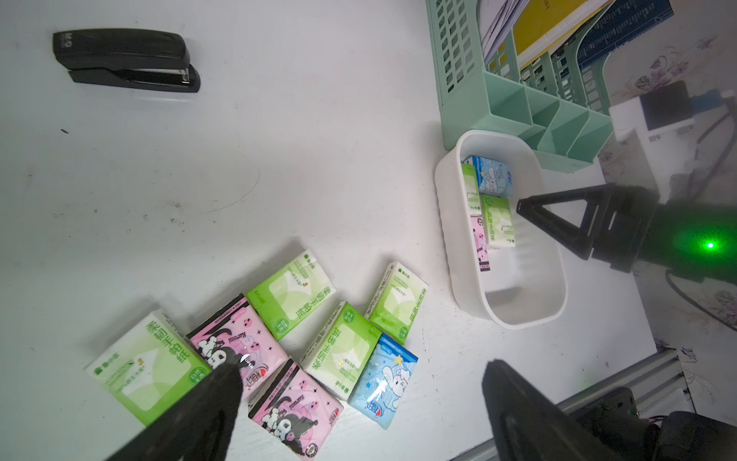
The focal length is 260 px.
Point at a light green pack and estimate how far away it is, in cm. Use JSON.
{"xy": [298, 289], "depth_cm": 25.9}
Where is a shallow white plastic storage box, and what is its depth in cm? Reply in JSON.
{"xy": [518, 295], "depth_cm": 38.7}
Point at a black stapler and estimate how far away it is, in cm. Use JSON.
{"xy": [129, 58], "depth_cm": 23.7}
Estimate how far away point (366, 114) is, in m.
0.37
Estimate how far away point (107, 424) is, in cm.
20.9
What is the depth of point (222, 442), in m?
0.08
